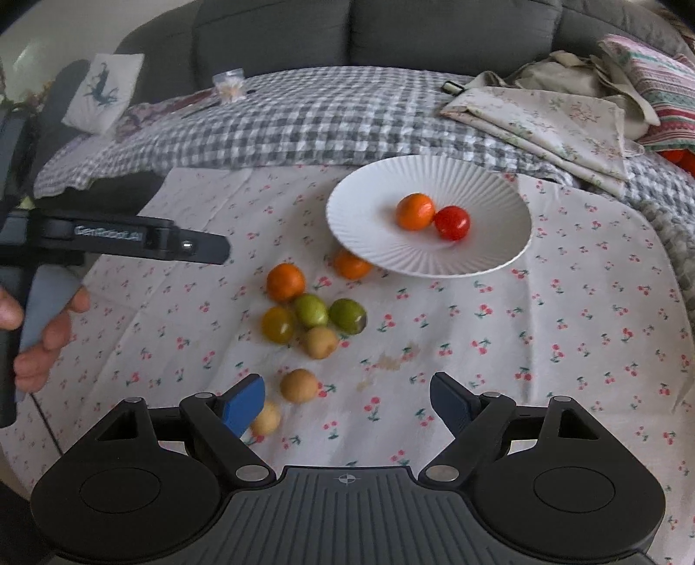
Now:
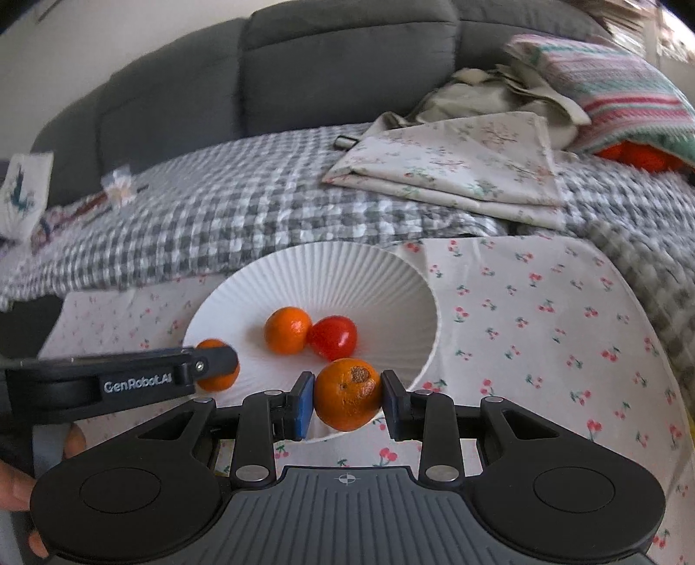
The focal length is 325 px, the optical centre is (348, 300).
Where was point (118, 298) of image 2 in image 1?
[232, 175]
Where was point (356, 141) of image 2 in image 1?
[463, 89]
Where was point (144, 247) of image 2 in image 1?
[267, 135]
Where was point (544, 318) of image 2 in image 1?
[600, 252]
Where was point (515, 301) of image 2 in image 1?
[580, 235]
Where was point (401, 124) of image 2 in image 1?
[500, 84]
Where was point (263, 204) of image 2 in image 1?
[387, 119]
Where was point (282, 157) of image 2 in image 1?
[394, 87]
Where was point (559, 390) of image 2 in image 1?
[605, 301]
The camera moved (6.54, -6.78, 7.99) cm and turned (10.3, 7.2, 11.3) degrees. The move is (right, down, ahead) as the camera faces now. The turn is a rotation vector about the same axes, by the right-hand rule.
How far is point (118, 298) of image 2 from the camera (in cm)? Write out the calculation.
Same point in image 1: (232, 175)
Lens distortion: too large to triangulate
Depth ≈ 40.1 cm
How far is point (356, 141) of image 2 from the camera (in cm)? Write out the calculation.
Same point in image 1: (463, 89)
Lens distortion: too large to triangulate
Depth ≈ 53.4 cm
